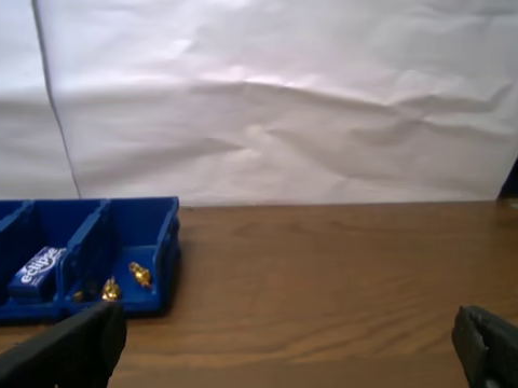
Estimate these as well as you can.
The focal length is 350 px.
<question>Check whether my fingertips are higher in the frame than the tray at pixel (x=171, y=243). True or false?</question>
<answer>False.</answer>
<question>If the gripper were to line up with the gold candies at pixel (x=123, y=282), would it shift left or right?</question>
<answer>Left.</answer>
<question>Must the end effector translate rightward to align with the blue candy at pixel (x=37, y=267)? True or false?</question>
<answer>False.</answer>
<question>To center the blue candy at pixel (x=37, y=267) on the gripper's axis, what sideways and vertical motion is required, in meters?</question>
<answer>0.295 meters left and 0.185 meters down.</answer>
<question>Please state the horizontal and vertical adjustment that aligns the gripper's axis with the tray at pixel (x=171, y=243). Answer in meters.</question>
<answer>0.160 meters left and 0.189 meters down.</answer>
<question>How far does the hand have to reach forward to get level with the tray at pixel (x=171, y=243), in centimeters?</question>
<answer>29.0 centimeters.</answer>
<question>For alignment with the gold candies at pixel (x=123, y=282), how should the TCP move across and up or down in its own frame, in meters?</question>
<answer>0.222 meters left and 0.237 meters down.</answer>
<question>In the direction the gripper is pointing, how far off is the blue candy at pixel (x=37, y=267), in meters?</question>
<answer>0.233 meters.</answer>
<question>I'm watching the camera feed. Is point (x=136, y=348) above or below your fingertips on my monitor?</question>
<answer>Below.</answer>
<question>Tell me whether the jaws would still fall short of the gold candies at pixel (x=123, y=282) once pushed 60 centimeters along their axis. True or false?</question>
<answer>False.</answer>
